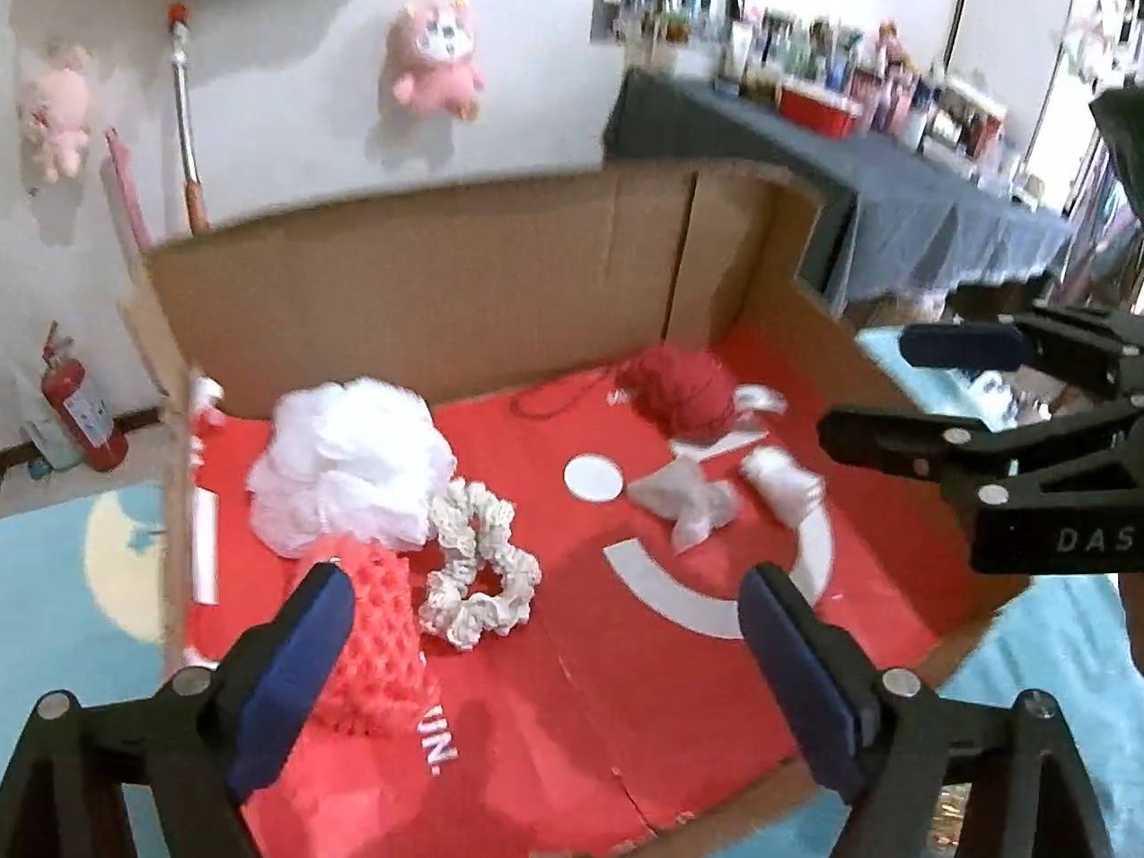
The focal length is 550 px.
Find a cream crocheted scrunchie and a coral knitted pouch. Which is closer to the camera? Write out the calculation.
Cream crocheted scrunchie: at (477, 575), depth ≈ 24.2 cm
Coral knitted pouch: at (374, 624), depth ≈ 18.2 cm
Comparison: 18.2 < 24.2
Closer to the camera: coral knitted pouch
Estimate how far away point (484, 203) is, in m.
0.241
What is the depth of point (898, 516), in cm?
26.2
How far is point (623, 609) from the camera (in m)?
0.240
